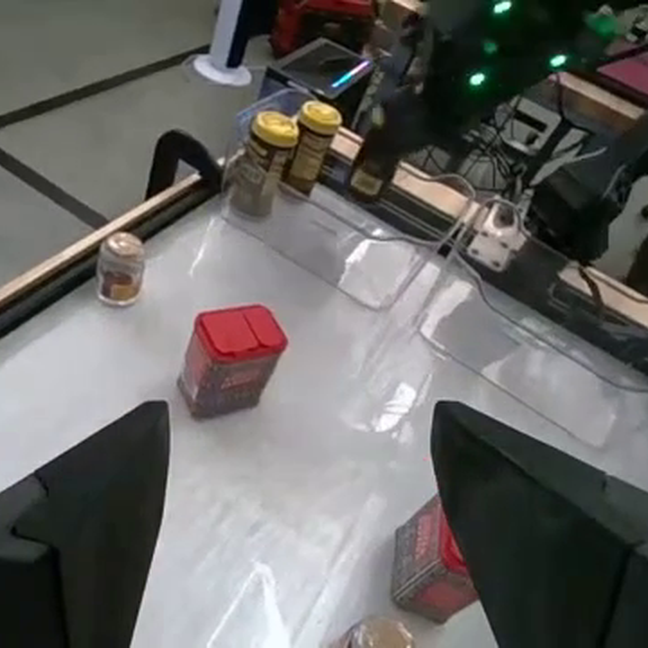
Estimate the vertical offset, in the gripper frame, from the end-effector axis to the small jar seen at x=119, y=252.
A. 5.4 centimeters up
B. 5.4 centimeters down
B
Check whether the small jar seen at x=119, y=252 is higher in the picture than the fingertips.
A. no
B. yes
B
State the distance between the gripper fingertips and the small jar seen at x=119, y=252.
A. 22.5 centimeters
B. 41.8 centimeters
B
